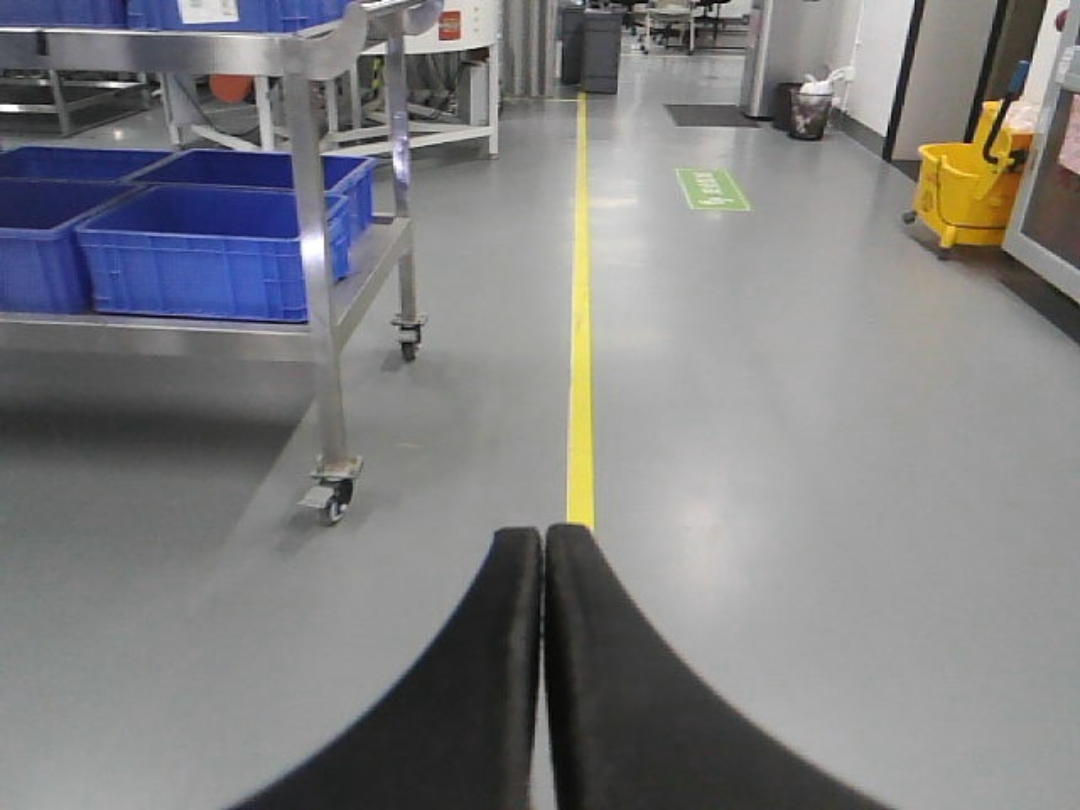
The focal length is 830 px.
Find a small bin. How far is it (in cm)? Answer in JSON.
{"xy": [189, 252], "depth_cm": 152.8}
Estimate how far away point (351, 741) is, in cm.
6.7
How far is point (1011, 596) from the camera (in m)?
1.52
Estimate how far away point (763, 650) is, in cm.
138.3
